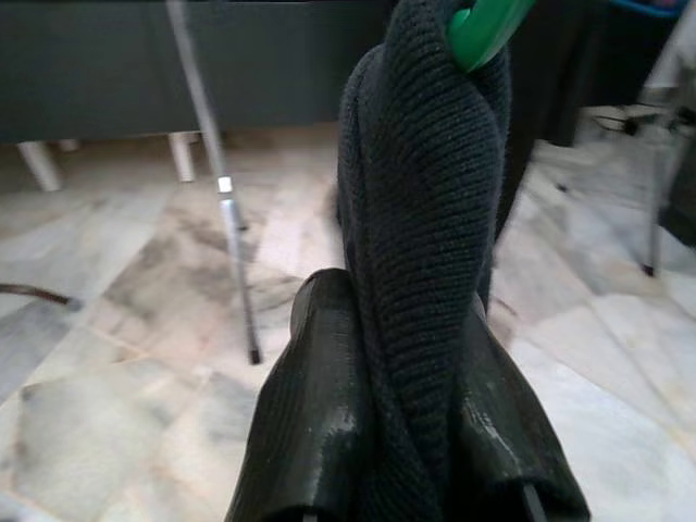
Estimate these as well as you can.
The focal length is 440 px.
[request] Range to the spot at pixel [4, 30]?
[reply] 35.4 inches.
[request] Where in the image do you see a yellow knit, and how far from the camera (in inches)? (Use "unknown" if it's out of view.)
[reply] unknown
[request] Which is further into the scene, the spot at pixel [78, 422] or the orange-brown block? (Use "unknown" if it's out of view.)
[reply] unknown
[request] Find the knit fabric and give the pixel. (Use "unknown" if it's out of view.)
[reply] [425, 218]
[request] how far is the spot at pixel [481, 317] from the spot at pixel [38, 305] in real life
[reply] 46.9 inches.
